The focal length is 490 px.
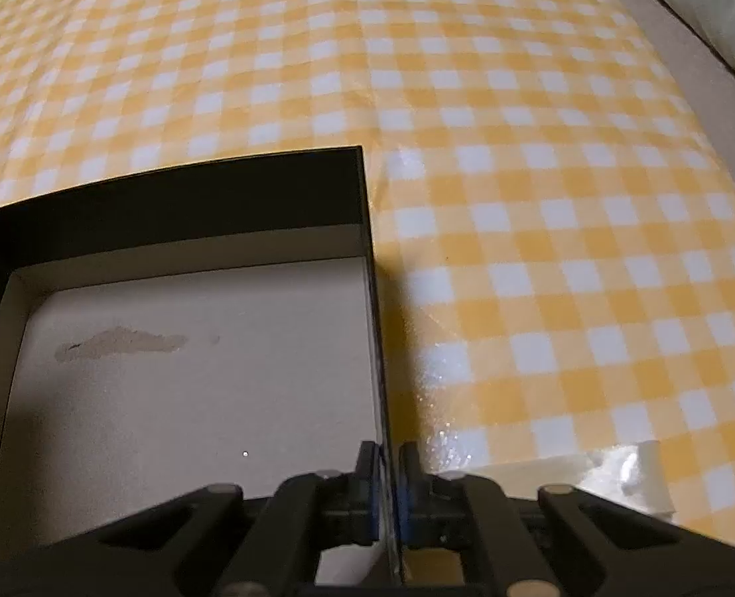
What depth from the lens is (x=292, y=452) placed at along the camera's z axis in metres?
0.19

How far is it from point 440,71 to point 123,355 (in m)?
0.26

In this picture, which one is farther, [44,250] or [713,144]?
[713,144]

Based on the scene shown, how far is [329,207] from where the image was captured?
8.08 inches

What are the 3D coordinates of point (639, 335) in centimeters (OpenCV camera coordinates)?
(12.9, 1.6, 20.9)

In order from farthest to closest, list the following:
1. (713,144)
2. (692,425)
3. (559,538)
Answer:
1. (713,144)
2. (692,425)
3. (559,538)

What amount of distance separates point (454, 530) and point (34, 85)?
0.45 m

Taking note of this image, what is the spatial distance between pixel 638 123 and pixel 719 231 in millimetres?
95

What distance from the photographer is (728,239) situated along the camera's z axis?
23.6cm

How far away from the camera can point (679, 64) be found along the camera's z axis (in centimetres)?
33.2

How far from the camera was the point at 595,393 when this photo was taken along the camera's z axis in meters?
0.20

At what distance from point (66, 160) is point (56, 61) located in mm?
140

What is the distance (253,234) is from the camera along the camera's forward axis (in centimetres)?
21.4

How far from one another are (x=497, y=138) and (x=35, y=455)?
0.30 metres

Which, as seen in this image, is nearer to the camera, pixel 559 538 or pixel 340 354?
pixel 559 538

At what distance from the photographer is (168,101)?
0.30m

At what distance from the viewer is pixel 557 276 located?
226 mm

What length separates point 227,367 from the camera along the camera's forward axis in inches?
8.12

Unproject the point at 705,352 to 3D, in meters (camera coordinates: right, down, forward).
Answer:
(0.168, 0.024, 0.203)

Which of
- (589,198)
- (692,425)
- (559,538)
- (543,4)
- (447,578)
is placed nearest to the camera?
(559,538)

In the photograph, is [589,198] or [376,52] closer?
[589,198]

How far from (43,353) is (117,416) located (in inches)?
2.45

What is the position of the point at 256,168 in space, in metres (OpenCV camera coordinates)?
(-0.041, -0.048, 0.173)
